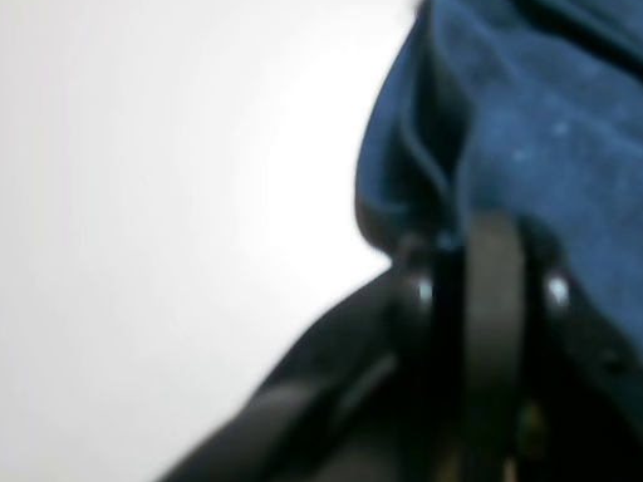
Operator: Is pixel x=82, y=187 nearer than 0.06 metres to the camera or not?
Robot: no
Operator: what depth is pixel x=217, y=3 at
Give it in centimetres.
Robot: 15.6 centimetres
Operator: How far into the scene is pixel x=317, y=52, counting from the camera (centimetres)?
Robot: 15.2 centimetres
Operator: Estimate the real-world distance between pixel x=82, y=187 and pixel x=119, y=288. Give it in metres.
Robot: 0.022 metres
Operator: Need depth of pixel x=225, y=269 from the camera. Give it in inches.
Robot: 5.2 inches
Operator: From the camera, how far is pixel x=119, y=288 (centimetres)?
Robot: 13.1 centimetres
